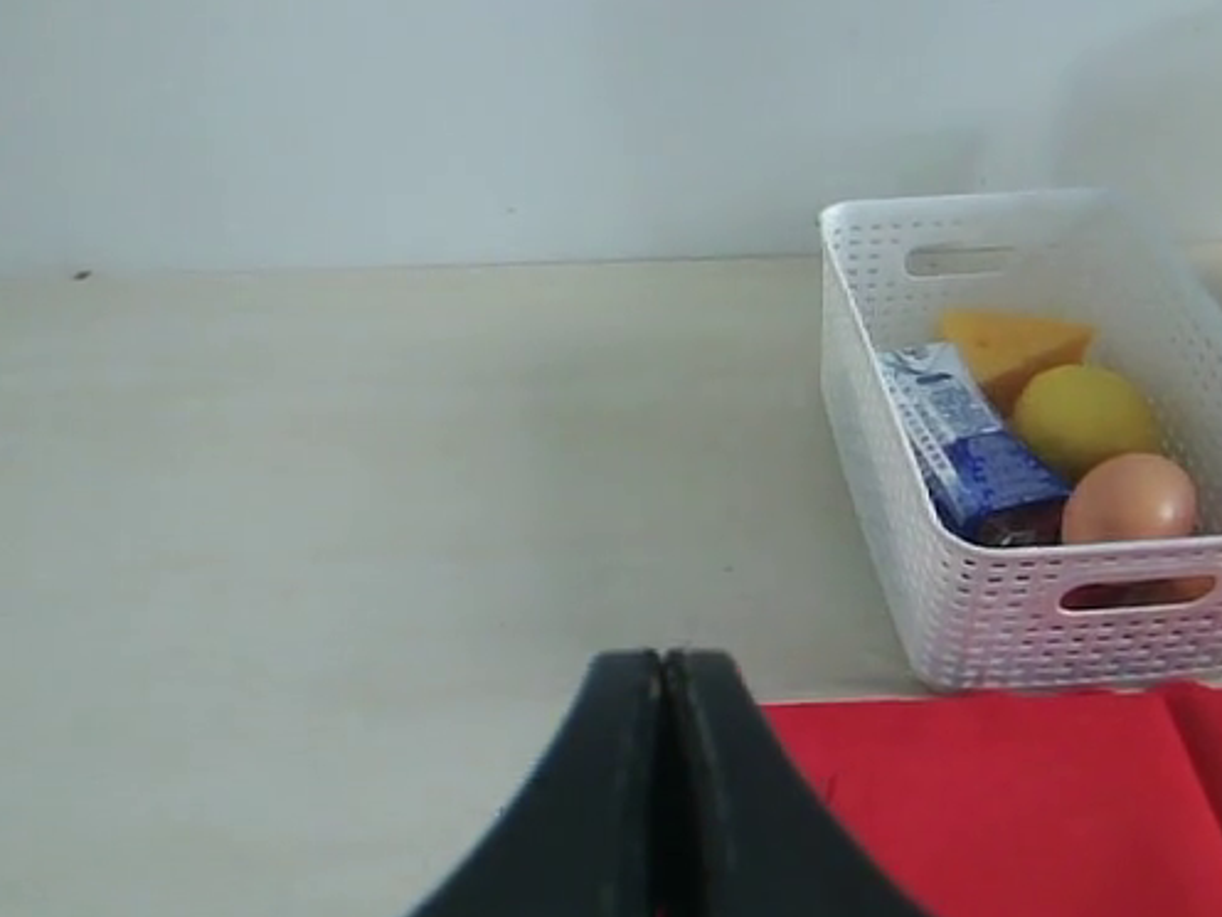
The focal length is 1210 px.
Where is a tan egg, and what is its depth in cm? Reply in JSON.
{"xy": [1137, 496], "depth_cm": 42.8}
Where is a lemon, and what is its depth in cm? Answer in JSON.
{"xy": [1082, 415], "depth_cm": 48.6}
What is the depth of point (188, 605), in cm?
48.0
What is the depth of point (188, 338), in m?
0.609
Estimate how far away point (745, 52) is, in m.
0.588
